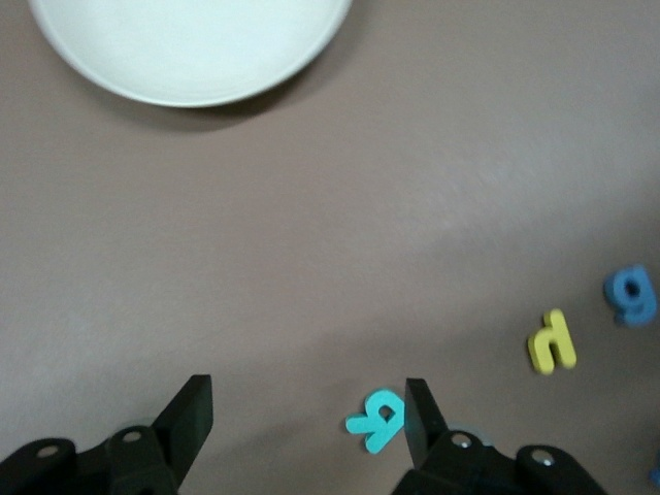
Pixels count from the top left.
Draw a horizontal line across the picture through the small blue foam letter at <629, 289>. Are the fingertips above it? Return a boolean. False
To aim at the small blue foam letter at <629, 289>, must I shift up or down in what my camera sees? up
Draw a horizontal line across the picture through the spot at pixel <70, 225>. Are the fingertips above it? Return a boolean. False
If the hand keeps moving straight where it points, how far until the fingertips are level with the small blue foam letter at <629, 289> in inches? 3.5
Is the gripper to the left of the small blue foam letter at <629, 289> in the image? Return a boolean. True
